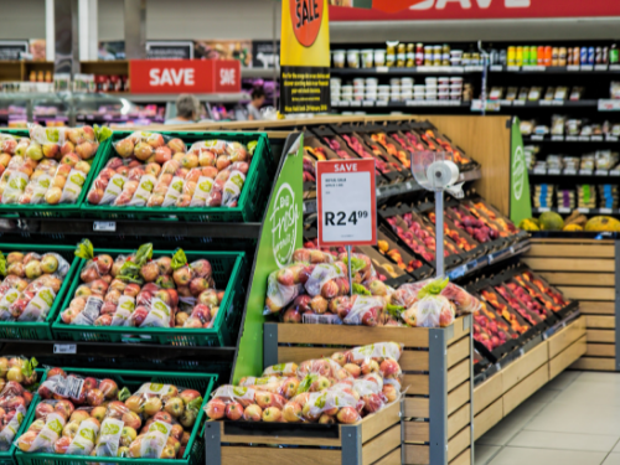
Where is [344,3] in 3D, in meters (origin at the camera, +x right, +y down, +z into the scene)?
(0.21, -1.40, 6.19)

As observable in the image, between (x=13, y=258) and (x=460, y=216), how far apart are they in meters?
3.25

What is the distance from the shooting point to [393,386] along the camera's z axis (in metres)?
3.49

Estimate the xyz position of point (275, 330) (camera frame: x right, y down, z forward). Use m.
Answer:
(-0.13, 0.37, 3.81)

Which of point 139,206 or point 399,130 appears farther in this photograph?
point 399,130

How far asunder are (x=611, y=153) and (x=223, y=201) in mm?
6760

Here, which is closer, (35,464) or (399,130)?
(35,464)

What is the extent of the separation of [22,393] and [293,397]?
0.95 metres

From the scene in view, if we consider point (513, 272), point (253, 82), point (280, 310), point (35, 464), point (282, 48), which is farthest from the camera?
point (253, 82)

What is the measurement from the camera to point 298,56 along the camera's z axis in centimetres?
571

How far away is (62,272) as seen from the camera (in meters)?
3.74

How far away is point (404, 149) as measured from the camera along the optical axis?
20.9ft

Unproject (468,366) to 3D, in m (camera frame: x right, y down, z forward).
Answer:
(0.63, 0.54, 4.09)

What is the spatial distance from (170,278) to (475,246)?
2751 mm

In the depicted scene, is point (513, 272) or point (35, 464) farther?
point (513, 272)

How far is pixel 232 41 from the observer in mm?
20837

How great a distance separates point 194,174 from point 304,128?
1.81 m

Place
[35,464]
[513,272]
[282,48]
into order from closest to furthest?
1. [35,464]
2. [282,48]
3. [513,272]

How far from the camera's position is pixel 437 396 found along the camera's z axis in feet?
12.0

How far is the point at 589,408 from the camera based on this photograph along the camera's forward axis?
587 cm

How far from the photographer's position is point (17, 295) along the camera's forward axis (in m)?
3.63

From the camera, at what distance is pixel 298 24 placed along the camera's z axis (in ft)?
18.7

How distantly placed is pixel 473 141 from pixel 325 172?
3.43m
